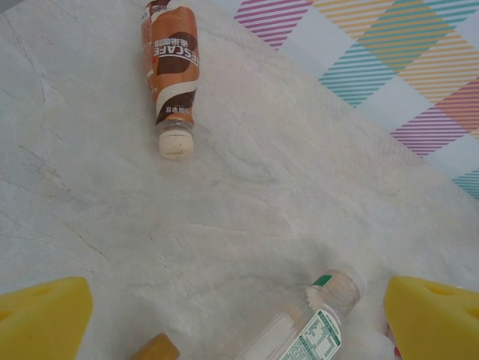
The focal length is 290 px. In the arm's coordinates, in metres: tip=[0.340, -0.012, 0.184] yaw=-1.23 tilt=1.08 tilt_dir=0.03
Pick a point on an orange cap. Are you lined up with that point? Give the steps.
Orange cap: pixel (153, 349)
Spot straight below the gripper: (128, 329)
Error right in the image ≈ 0.009 m
Error up in the image ≈ -0.013 m
Image right, in the arm's axes = (cos(yaw), sin(yaw)) = (cos(-1.23), sin(-1.23)) = (0.334, -0.942)
Image up, in the arm's axes = (-sin(yaw), cos(yaw)) = (0.942, 0.334)
Move = error right × image right + error up × image up = 0.009 × (0.334, -0.942) + (-0.013) × (0.942, 0.334) = (-0.009, -0.013) m
Target = tip + move = (0.340, -0.012) + (-0.009, -0.013) = (0.331, -0.025) m
Distance to move = √((-0.009)² + (-0.013)²) = 0.016 m
Lined up (within 0.02 m)? 0.016 < 0.02, so yes
